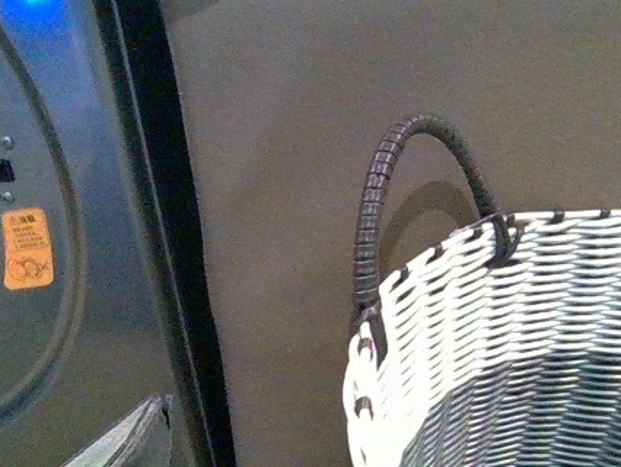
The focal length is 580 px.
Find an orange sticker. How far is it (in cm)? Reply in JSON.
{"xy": [29, 256], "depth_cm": 41.5}
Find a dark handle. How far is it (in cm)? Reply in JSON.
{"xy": [366, 275], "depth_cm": 28.2}
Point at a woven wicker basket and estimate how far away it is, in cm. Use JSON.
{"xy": [509, 358], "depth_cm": 44.6}
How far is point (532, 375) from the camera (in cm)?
46.5
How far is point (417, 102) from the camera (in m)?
0.369
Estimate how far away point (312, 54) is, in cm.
35.5
